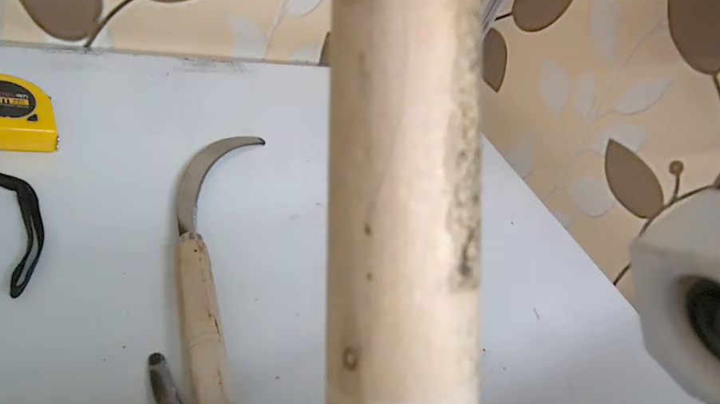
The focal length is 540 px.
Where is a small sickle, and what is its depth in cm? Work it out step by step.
Pixel: (404, 147)
Endpoints: (327, 251), (480, 253)
Span in pixels = sqrt((480 - 327)^2 + (253 - 251)^2) = 153 px
Physical span: about 2.2 cm
Distance from the camera = focal length * physical span / span in pixels = 540 * 2.2 / 153 = 7.8 cm
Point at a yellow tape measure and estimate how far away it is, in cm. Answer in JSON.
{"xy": [5, 111], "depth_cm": 36.8}
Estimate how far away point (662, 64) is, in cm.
66.0
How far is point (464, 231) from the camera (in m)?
0.08
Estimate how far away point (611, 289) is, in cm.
64.7
